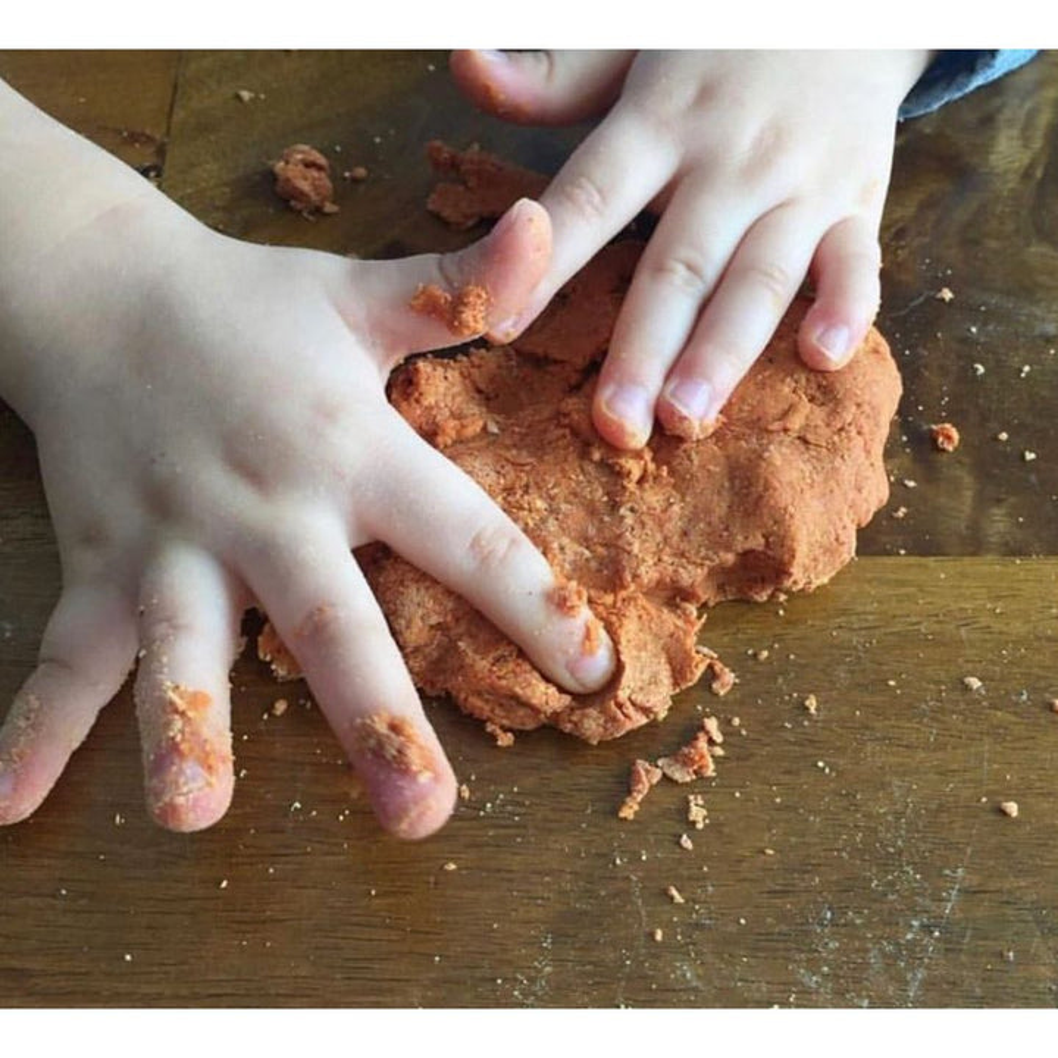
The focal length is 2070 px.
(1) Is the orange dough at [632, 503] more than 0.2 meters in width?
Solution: No
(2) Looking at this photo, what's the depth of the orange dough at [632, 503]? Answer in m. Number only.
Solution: 0.346
